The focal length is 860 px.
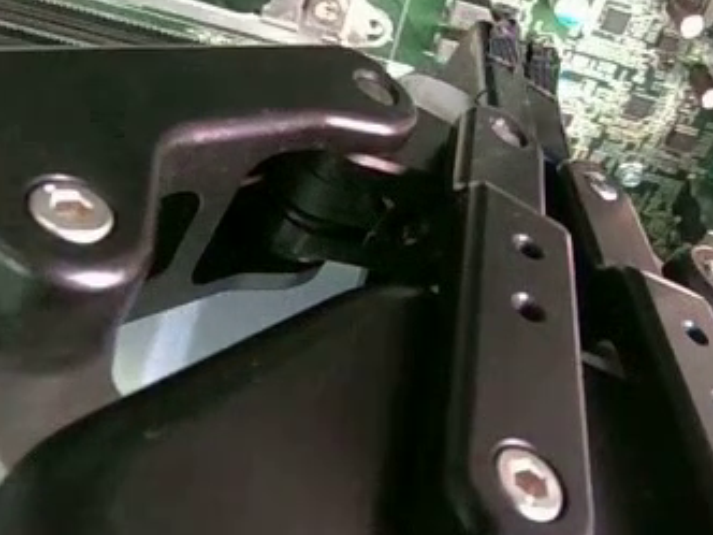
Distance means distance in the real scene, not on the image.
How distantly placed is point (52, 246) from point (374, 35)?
0.16m

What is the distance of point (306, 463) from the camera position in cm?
7.1

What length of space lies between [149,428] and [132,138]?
34mm

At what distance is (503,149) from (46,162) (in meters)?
0.07

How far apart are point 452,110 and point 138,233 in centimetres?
7.5

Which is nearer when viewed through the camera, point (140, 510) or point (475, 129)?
point (140, 510)

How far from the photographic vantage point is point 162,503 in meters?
0.06

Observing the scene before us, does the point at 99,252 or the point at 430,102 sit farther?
the point at 430,102

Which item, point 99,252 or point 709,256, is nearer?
point 99,252

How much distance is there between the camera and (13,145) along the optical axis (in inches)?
3.18

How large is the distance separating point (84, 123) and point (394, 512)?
49 millimetres

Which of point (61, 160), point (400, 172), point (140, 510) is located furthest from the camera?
point (400, 172)

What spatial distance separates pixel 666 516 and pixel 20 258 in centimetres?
6.5

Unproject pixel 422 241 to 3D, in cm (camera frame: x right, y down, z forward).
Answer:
(0.9, -0.4, 11.7)

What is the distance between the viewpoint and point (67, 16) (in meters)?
0.22

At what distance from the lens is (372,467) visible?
0.07 meters

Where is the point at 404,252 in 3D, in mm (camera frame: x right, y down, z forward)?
(7, -2, 120)

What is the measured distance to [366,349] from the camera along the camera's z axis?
8.5 centimetres

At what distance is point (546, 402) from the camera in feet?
0.26

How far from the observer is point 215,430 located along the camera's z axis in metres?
0.07

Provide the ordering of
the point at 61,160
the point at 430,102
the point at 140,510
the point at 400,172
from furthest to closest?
the point at 430,102
the point at 400,172
the point at 61,160
the point at 140,510

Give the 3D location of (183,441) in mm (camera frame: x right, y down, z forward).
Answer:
(-13, 14, 67)

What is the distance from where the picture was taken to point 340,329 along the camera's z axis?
0.09 m
